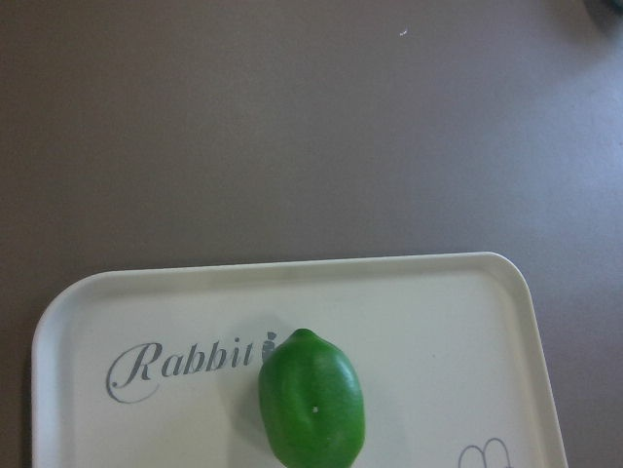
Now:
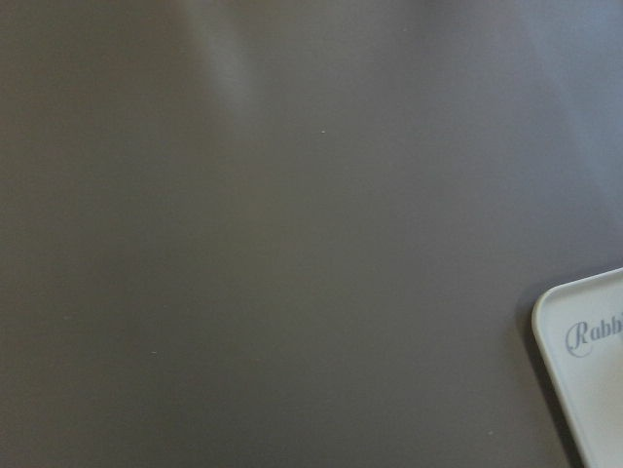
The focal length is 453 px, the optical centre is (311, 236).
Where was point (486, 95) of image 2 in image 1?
out of view
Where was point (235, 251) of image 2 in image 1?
out of view
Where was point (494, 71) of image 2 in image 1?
out of view
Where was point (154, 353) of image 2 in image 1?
out of view
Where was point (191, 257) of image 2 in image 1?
out of view
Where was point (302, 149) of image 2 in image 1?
out of view
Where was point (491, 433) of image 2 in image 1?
out of view
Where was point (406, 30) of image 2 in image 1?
out of view
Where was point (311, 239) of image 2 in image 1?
out of view
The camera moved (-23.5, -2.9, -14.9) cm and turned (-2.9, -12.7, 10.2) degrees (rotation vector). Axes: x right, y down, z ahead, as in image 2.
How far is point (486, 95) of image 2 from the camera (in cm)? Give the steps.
Same point in image 1: out of view, so can't triangulate
Estimated depth ≈ 44.6 cm
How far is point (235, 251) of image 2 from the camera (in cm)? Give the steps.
Same point in image 1: out of view, so can't triangulate
Estimated depth ≈ 37.2 cm
